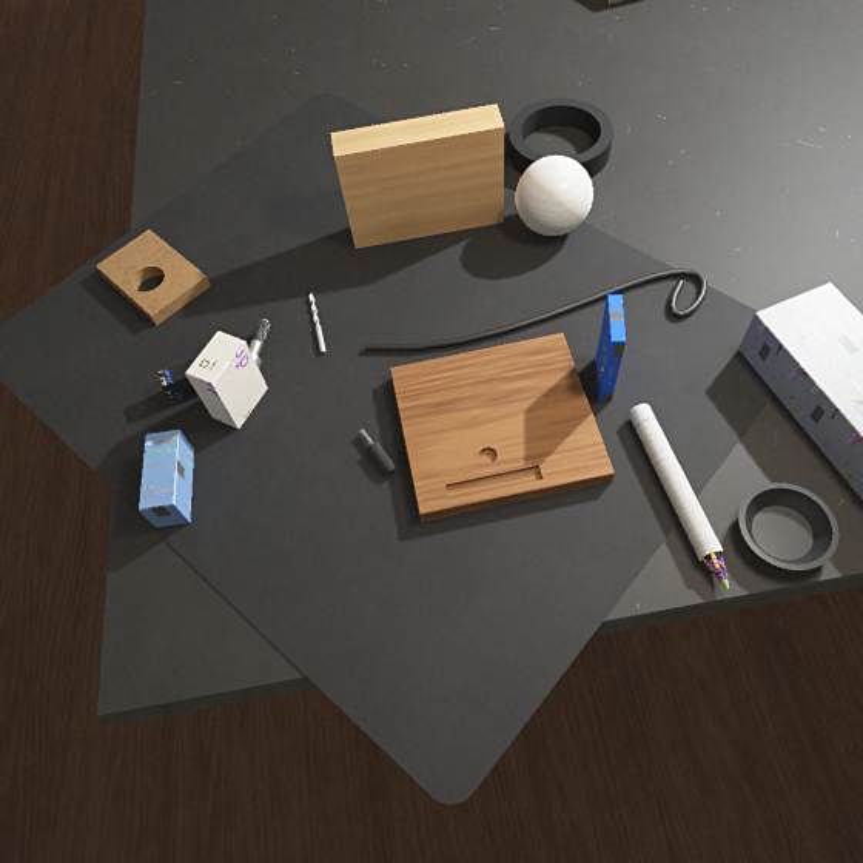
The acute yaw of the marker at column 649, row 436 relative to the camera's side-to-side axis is 75°.
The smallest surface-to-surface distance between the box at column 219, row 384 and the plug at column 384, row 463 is 9 cm.
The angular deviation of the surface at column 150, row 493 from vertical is 90°.
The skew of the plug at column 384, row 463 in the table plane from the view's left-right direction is 56°.
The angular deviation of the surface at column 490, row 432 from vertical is 90°.
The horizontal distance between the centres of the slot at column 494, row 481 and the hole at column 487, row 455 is 2 cm.
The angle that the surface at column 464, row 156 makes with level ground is 90°.
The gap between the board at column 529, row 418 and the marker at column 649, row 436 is 3 cm.
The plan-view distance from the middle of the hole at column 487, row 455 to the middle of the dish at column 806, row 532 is 21 cm.
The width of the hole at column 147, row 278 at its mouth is 3 cm.
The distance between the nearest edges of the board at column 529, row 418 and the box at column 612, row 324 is 1 cm.
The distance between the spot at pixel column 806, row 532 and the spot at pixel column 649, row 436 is 12 cm.
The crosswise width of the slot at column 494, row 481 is 1 cm.
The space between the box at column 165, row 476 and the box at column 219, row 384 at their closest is 3 cm.
